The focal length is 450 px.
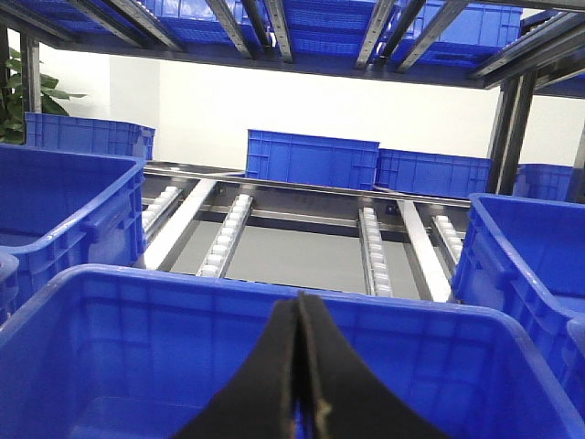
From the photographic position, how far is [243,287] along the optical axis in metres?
0.416

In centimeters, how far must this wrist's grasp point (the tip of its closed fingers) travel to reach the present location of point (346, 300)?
30.2

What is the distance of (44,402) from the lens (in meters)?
0.389

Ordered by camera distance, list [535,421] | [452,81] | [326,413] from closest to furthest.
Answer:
[326,413], [535,421], [452,81]

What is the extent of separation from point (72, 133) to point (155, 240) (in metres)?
1.180

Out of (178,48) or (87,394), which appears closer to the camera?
(87,394)

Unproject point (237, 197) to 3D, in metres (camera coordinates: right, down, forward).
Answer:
(-0.134, -0.030, 1.021)

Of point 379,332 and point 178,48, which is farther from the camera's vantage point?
point 178,48

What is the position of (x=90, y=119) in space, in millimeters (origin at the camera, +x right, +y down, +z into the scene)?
(-781, -344, 1710)

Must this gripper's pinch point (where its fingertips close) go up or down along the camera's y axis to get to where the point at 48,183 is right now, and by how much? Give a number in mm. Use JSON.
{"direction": "up", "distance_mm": 75}

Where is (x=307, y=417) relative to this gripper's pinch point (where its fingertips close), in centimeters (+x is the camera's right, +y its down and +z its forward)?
(0.2, 1.3, -1.9)

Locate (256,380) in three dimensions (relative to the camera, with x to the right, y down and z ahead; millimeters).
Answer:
(-7, 29, 78)

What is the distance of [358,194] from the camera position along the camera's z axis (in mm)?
1019

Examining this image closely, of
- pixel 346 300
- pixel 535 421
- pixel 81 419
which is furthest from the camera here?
pixel 81 419

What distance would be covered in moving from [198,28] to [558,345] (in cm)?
145.6

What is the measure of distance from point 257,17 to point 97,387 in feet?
3.910

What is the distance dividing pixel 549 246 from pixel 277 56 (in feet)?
4.166

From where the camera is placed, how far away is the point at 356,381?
76 mm

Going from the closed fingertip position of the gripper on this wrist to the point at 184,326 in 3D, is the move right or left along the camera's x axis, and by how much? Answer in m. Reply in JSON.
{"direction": "left", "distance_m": 0.109}

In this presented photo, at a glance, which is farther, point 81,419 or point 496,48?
point 496,48

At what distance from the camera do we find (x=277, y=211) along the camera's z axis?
1.038 m

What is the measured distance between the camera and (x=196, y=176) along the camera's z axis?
1.034 m

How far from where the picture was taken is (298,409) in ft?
0.339

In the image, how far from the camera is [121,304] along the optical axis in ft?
1.413

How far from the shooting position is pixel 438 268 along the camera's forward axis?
2.494ft

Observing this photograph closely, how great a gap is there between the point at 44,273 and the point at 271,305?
0.804 ft

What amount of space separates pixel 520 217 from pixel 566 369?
32.4 cm
